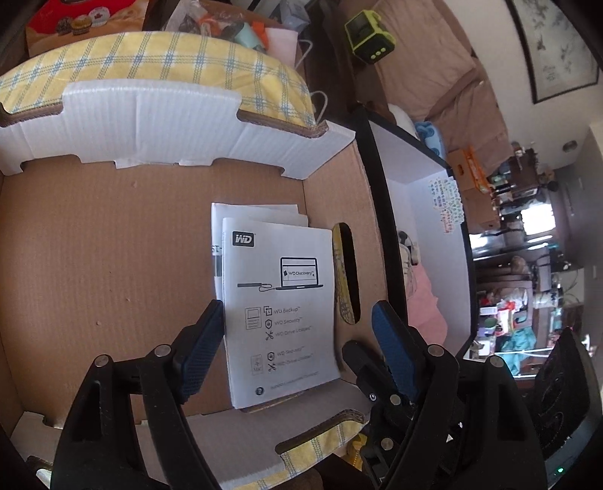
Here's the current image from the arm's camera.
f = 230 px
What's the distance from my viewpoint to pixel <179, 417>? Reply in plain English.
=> Pixel <179, 417> has a depth from the camera of 4.3 cm.
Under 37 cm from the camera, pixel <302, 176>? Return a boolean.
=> true
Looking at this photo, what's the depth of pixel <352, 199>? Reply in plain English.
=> In camera coordinates, pixel <352, 199> has a depth of 14.3 cm.
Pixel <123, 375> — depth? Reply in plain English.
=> Seen from the camera, pixel <123, 375> lies at a depth of 5.7 cm.
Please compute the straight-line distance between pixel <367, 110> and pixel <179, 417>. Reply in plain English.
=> The distance from pixel <367, 110> to pixel <179, 417> is 27.9 cm.
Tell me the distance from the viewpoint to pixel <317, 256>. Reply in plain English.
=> Along the camera's viewing axis, pixel <317, 256> is 14.7 cm out.
